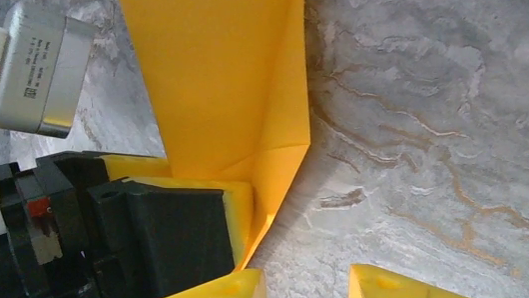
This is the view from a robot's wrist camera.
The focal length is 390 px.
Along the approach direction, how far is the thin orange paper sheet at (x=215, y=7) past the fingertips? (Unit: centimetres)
about 10.7 centimetres
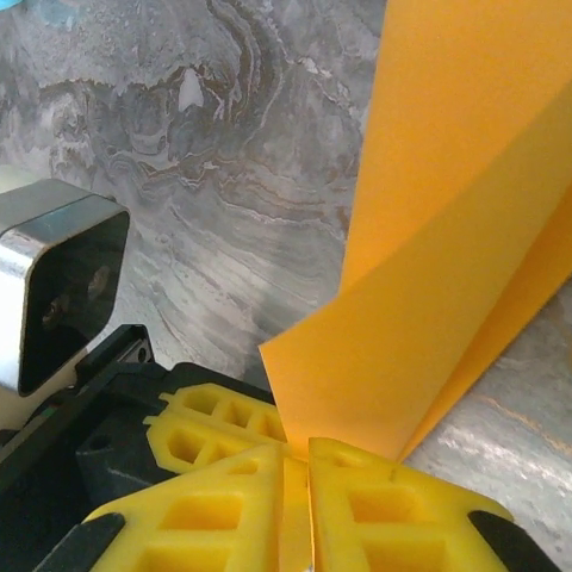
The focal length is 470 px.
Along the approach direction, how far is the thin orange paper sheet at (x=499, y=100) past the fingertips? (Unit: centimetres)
about 3.7 centimetres
